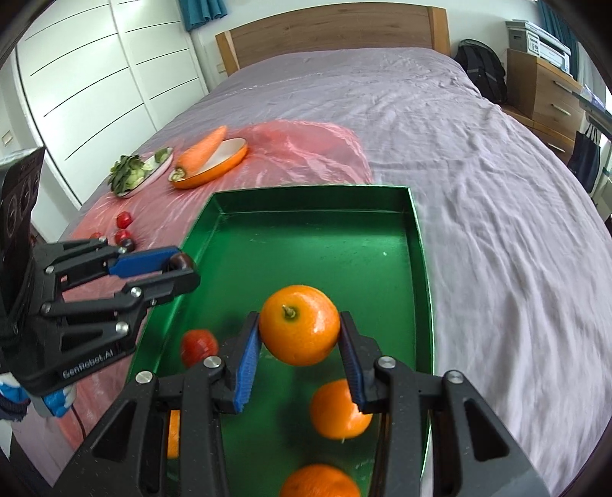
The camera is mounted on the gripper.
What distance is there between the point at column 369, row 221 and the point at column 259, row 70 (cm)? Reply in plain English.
Roughly 132.2cm.
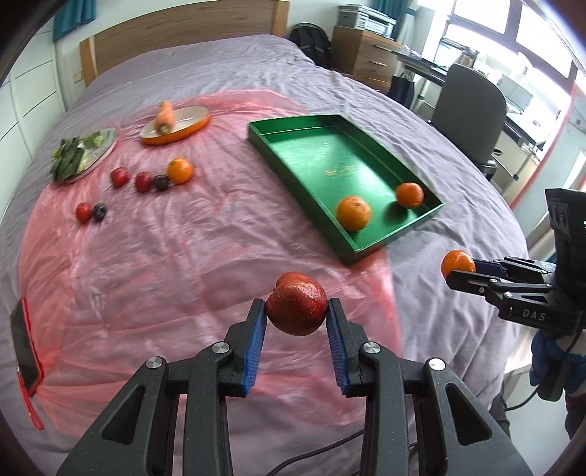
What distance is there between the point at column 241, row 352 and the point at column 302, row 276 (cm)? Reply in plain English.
Roughly 5.4cm.
